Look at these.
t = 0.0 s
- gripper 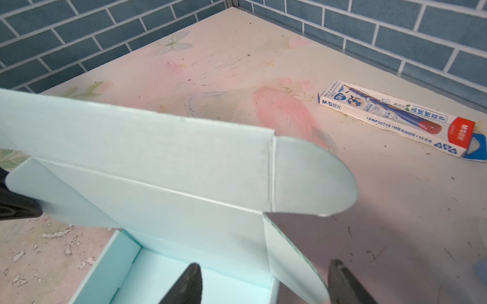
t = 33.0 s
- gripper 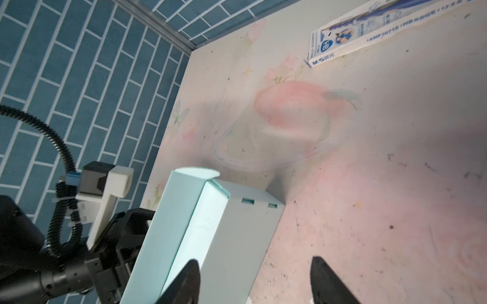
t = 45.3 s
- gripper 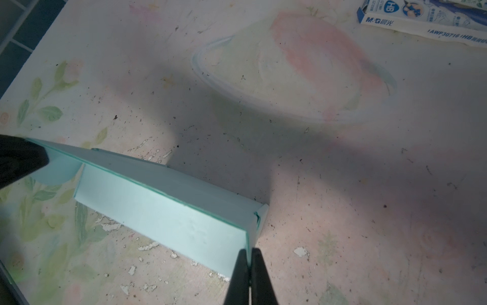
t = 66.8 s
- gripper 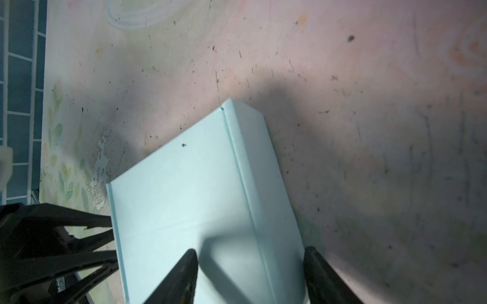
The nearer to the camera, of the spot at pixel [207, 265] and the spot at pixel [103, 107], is the spot at pixel [207, 265].
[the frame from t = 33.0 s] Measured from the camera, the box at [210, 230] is 7.9 inches away.
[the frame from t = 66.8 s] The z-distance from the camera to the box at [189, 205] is 4.1 inches.
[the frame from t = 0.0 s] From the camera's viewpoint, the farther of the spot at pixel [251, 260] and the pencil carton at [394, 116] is the pencil carton at [394, 116].
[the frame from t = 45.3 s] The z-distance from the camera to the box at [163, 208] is 4.7 inches.
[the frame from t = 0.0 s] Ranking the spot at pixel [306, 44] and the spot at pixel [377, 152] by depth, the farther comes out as the spot at pixel [306, 44].
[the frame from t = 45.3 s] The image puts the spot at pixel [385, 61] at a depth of 8.4 inches.
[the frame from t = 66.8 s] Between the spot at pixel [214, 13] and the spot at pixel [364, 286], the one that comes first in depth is the spot at pixel [364, 286].
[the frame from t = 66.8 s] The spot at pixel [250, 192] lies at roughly 3.3 inches from the camera.
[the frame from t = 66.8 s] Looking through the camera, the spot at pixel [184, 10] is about 6.4 inches away.
